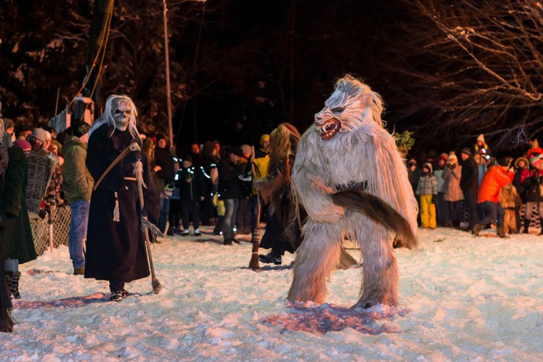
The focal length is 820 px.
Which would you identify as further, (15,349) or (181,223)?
(181,223)

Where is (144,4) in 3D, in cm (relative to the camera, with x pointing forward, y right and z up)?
(2852, -438, 611)

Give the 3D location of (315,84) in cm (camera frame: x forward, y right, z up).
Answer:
(3606, 195, 422)

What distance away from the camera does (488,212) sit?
680 inches

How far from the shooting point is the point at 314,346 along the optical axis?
6.02 metres

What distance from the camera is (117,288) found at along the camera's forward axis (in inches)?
335

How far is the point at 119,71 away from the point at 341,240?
22.3 metres

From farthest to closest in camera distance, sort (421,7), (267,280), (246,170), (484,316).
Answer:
(421,7) > (246,170) > (267,280) > (484,316)

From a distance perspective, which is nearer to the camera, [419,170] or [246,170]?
[246,170]

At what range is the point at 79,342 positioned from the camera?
6223mm

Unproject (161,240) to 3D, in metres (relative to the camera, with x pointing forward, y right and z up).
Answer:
(16.03, -2.13, -1.16)

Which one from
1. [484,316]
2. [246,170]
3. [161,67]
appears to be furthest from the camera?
[161,67]

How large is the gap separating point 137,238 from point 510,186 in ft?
36.4

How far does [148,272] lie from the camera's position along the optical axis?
29.0ft

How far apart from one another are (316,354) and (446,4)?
1730 centimetres

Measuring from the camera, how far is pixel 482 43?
22.6 metres

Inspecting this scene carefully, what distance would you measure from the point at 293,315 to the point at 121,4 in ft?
73.0

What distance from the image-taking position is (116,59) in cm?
2988

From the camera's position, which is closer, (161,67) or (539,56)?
(539,56)

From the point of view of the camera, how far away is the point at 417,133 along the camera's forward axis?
108 feet

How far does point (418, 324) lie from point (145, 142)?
8.39 meters

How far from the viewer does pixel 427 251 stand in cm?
1369

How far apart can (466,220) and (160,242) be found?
340 inches
